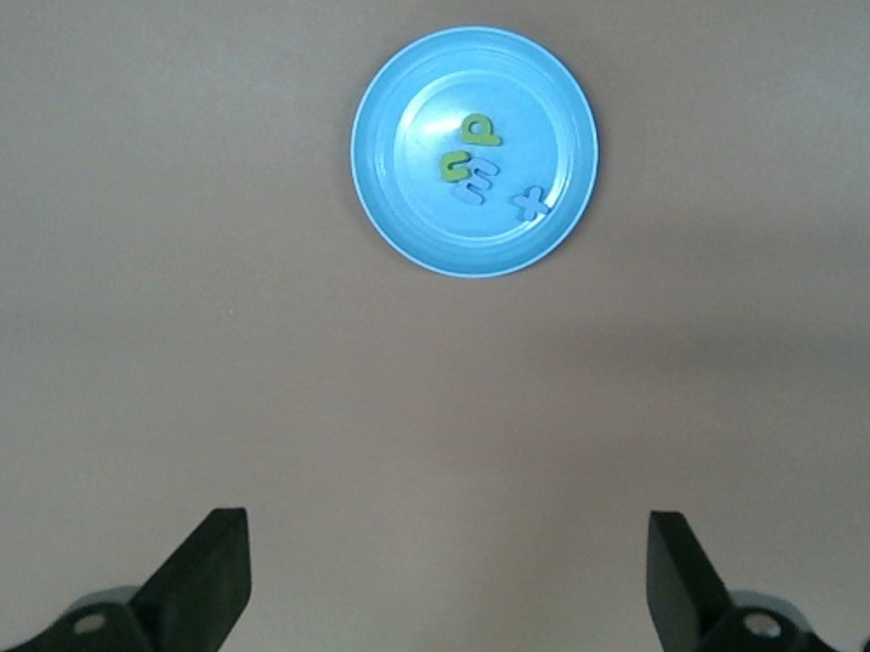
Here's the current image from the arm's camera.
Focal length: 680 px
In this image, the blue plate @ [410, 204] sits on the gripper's left.
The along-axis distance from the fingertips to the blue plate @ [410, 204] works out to 0.418 metres.
